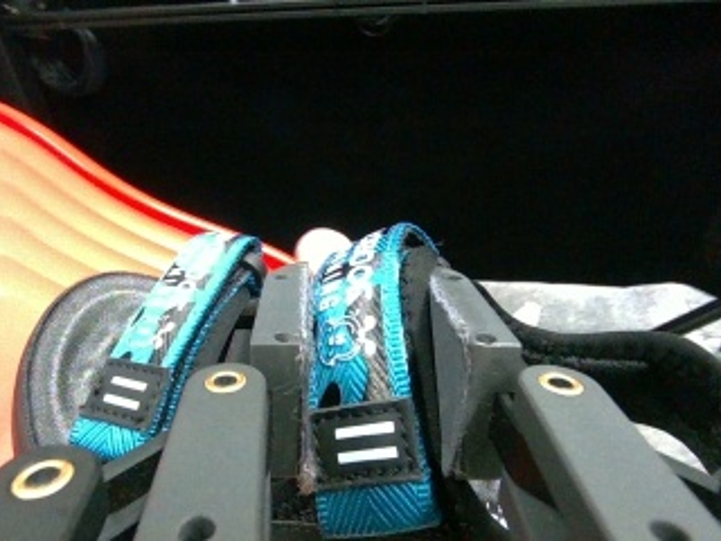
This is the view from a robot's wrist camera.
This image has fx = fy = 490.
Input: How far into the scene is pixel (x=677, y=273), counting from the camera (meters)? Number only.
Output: 1.622
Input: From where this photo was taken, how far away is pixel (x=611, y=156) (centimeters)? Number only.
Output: 139.2
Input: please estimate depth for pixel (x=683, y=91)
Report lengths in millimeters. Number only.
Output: 1276
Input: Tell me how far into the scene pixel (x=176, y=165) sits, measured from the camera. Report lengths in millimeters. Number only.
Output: 1531
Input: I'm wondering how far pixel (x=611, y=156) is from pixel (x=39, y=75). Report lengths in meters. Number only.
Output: 1.662
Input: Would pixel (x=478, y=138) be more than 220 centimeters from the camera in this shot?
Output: Nope
